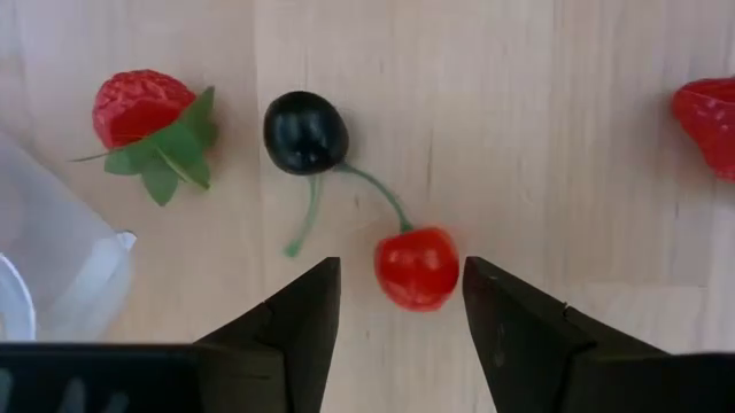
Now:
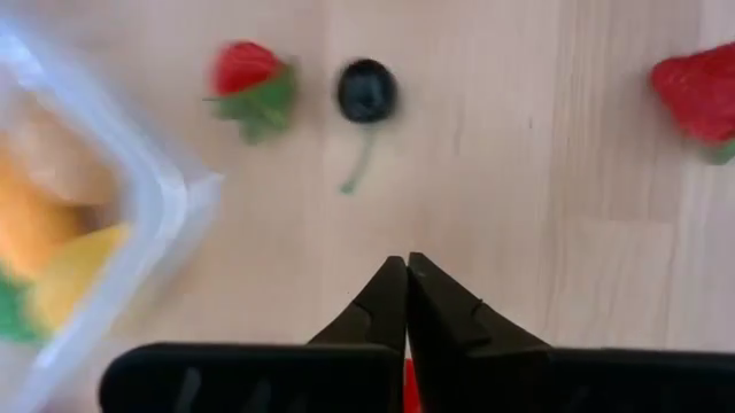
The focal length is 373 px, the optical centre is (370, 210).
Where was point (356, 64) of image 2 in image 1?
[287, 100]
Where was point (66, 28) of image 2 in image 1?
out of view
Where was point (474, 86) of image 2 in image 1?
[447, 119]
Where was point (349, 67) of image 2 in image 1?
[278, 103]
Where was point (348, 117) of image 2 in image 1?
[283, 168]
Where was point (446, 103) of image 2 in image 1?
[412, 141]
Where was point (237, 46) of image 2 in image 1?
[127, 79]
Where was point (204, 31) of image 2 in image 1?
[98, 53]
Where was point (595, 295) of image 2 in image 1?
hidden
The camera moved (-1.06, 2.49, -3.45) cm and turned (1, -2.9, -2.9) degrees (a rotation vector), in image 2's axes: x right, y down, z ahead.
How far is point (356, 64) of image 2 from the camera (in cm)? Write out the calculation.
Match in image 1: (287, 100)
Lens distortion: small
With the camera's turn undone = (287, 100) rotated by (-1, 2.9, 2.9) degrees = (312, 105)
Parallax in x = 312 - 356 = -44 px
Pixels from centre = 312 - 370 = -58 px
Depth = (focal length · move right - pixels from centre · move ahead) / parallax = (373 · (-1.06) - (-58) · (-3.45)) / (-44) = (-395.38 - 200.1) / (-44) = -595.48 / (-44) = 13.5 cm
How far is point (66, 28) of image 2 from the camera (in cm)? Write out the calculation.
Match in image 1: out of view, so can't triangulate
Estimated depth ≈ 18.9 cm
